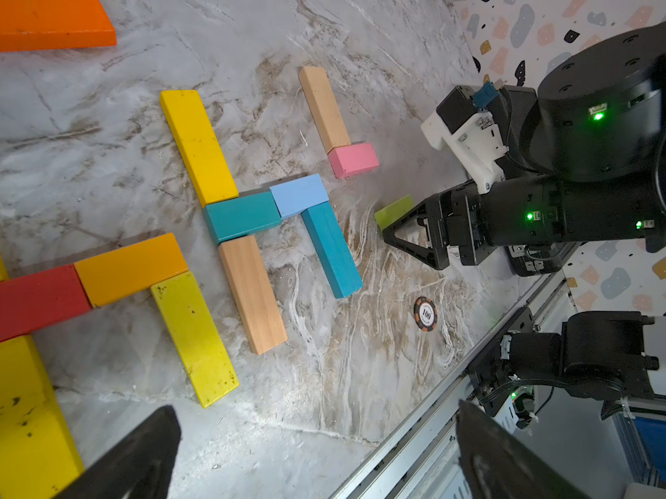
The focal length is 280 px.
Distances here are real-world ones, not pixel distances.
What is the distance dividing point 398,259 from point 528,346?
0.723 ft

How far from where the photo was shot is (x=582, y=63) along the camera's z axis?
0.627 ft

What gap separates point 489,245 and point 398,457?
8.65 inches

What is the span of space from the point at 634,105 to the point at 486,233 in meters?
0.124

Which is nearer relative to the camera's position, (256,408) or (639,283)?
(256,408)

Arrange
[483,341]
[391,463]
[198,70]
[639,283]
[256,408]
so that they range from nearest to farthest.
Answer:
[256,408]
[198,70]
[391,463]
[483,341]
[639,283]

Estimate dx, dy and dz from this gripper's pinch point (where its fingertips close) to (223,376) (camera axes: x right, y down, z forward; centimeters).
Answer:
(-7.5, 3.4, 10.5)

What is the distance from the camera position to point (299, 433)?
235 mm

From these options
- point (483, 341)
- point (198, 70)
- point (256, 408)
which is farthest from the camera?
point (483, 341)

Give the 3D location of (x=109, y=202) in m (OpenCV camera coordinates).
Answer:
(-0.161, -0.031, 0.193)

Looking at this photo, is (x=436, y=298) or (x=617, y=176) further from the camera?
(x=436, y=298)

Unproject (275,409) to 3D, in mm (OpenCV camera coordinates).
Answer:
(-48, 126, 228)

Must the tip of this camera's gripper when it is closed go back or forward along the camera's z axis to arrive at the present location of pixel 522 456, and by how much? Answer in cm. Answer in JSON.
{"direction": "back", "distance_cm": 2.4}

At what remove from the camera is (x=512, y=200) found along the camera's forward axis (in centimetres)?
25.2

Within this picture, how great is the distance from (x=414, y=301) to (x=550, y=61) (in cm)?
54.5

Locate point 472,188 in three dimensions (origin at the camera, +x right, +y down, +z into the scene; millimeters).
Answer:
(126, -51, 265)

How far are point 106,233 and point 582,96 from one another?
309mm

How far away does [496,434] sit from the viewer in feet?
0.252

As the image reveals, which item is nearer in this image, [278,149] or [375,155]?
[278,149]

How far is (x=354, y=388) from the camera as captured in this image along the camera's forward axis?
0.276 metres

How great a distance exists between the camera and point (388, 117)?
40.1 cm

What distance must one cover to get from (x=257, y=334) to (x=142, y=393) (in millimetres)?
84

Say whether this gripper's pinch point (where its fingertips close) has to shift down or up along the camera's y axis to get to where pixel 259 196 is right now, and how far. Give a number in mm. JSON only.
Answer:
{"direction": "up", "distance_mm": 97}

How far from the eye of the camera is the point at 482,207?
270 millimetres

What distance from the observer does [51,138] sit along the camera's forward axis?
0.183 m

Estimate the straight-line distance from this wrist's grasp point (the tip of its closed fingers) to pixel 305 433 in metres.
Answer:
0.175

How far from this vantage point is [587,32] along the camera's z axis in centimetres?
52.8
